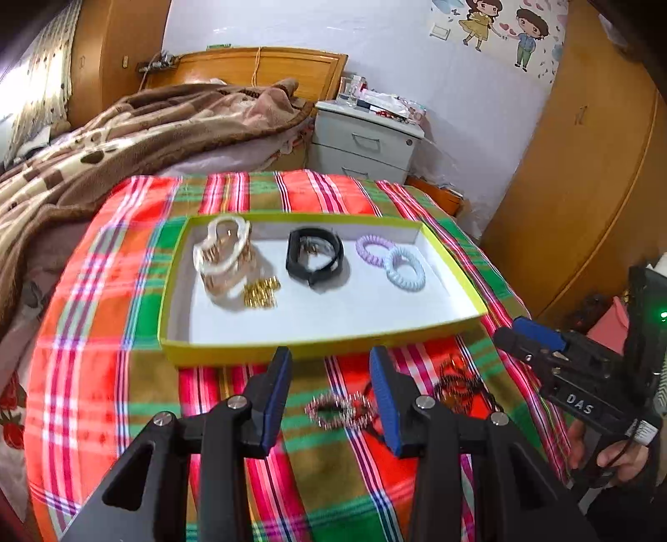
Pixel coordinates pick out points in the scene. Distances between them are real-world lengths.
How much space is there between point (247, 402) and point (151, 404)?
11.6 cm

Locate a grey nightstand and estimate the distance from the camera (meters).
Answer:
(363,142), 0.816 meters

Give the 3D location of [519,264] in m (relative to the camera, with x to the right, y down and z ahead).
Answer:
(0.836, -0.100, 0.904)

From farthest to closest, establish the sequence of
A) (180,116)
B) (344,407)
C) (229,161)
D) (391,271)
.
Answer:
(180,116)
(229,161)
(391,271)
(344,407)

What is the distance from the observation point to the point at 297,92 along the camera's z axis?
101.2 centimetres

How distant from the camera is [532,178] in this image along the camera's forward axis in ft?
2.853

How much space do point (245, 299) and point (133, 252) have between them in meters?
0.147

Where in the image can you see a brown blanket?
(125, 138)

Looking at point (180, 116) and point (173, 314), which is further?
point (180, 116)

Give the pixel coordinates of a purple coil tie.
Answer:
(372, 249)

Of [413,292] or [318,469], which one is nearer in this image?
[318,469]

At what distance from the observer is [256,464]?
126 millimetres

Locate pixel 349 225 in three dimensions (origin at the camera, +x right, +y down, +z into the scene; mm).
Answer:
(22, -70, 286)

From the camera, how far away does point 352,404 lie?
0.166 meters

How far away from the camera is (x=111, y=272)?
18.9 centimetres

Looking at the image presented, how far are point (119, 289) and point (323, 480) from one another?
23.2 cm

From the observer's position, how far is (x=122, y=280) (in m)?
0.187

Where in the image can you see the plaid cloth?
(100,317)

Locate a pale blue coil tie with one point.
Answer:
(404, 267)

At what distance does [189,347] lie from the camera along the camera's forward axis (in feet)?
0.446

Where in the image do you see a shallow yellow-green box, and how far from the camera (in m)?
(455, 267), 0.259 m

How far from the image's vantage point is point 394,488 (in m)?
0.125

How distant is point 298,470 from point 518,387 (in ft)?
0.750
